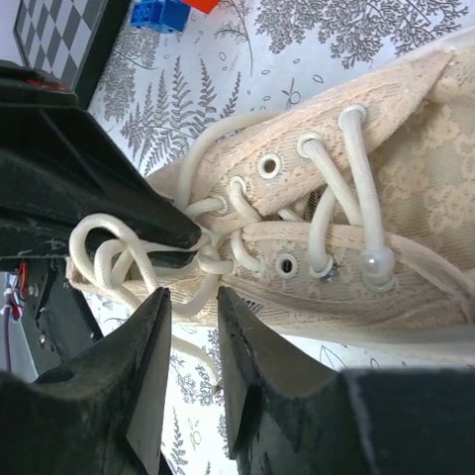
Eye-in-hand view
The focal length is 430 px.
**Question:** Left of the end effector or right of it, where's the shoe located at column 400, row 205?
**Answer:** Easy: right.

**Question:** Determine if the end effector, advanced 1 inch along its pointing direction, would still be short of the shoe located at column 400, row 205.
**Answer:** No

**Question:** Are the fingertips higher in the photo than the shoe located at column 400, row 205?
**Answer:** No.

